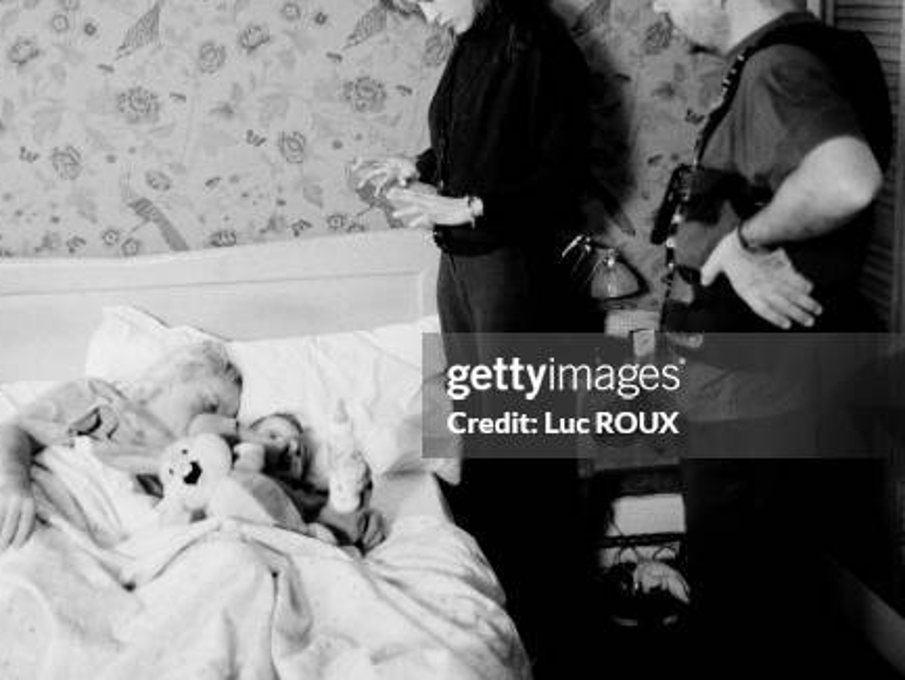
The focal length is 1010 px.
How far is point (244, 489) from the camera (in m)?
1.727
